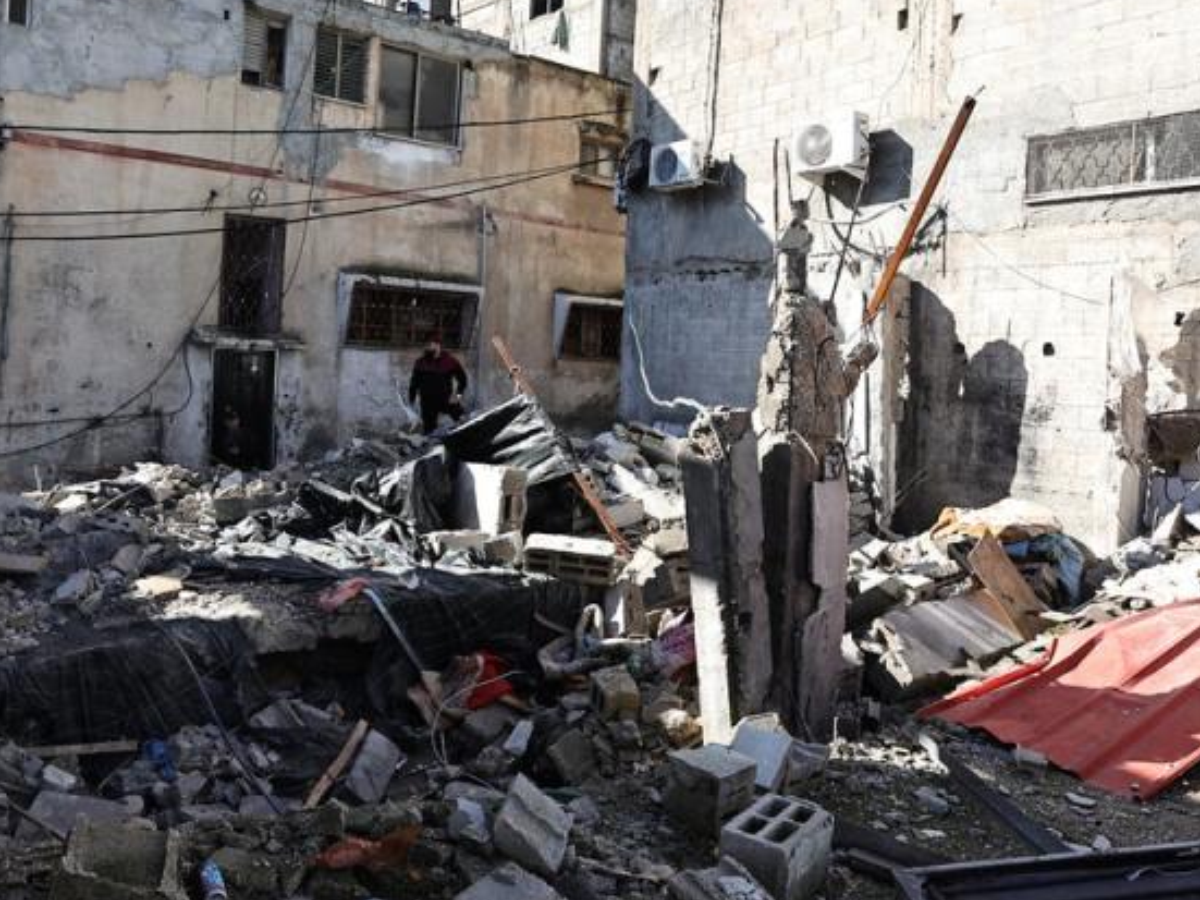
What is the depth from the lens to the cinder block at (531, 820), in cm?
399.6
